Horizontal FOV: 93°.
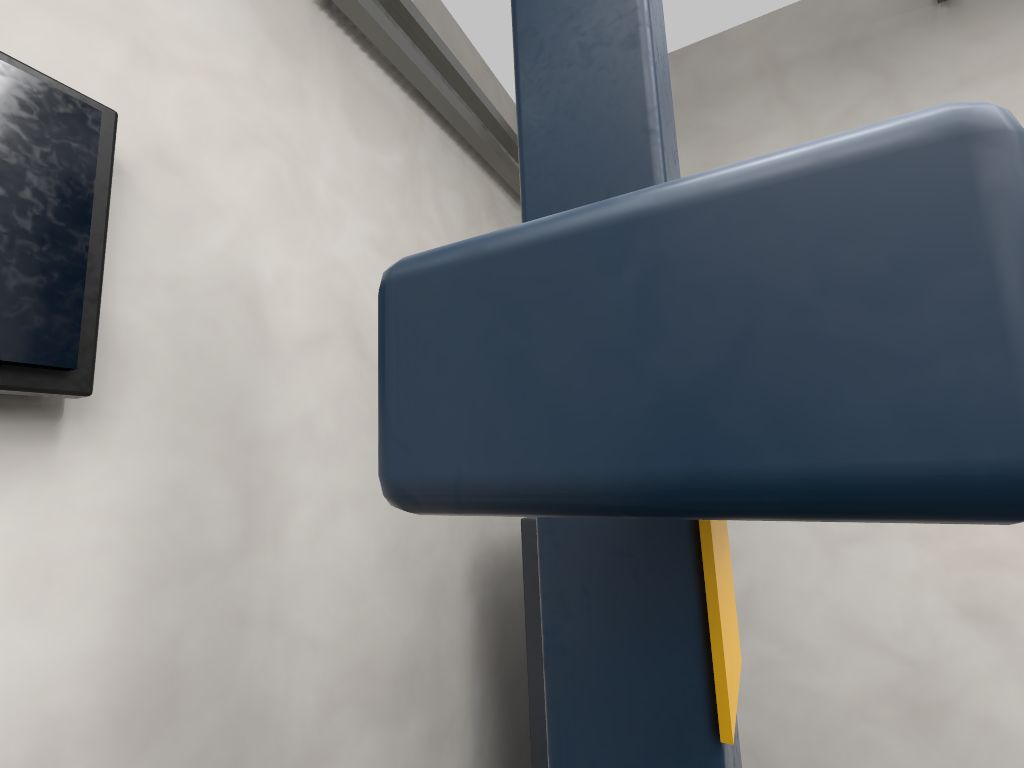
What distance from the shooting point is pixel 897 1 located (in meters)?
2.749

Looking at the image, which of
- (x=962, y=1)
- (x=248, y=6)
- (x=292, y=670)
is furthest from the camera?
(x=962, y=1)

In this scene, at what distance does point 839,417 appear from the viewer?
143 millimetres

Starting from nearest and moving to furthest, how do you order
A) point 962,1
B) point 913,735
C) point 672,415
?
point 672,415 → point 913,735 → point 962,1

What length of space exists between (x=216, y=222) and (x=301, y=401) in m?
0.620

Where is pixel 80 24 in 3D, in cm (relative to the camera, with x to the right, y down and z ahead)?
(-109.3, -91.1, 122.4)

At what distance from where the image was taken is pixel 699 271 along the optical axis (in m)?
0.167

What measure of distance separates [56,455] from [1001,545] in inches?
142.14

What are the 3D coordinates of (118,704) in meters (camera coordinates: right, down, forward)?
(-0.931, 0.759, 1.143)

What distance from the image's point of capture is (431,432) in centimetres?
21.0

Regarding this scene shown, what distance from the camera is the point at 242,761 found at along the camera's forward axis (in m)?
1.383

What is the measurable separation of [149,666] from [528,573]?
4.600ft

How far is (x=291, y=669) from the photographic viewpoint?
1.550m

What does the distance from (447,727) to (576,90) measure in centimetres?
252.7

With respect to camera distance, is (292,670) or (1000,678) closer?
(292,670)

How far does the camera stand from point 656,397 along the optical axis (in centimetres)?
16.8

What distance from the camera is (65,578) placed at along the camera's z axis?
1.083m

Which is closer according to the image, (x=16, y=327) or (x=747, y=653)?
(x=16, y=327)

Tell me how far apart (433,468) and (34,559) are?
52.85 inches

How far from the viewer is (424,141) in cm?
256.5

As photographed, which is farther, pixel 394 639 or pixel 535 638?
pixel 535 638

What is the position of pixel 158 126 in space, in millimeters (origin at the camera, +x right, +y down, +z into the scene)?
(-1000, -728, 1366)

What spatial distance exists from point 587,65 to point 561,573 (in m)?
0.863
